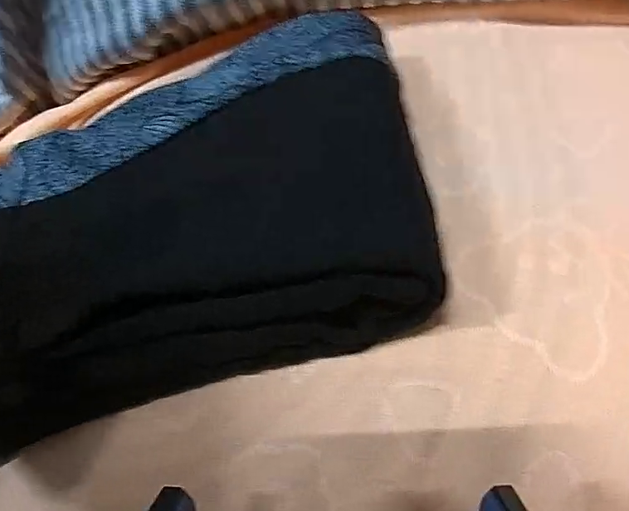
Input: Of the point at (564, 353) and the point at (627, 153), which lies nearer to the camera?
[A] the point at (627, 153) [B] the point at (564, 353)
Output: B
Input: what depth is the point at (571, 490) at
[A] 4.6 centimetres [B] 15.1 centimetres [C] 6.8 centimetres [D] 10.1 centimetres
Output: B
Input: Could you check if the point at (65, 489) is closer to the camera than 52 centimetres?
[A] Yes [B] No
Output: A
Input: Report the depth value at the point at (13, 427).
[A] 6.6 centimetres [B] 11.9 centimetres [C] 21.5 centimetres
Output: C
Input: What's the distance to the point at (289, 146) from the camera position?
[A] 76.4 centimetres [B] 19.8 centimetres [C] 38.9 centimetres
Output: B
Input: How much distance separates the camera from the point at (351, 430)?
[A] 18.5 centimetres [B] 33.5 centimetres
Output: A
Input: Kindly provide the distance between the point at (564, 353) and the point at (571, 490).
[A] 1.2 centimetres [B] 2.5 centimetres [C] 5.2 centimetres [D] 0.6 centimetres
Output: C
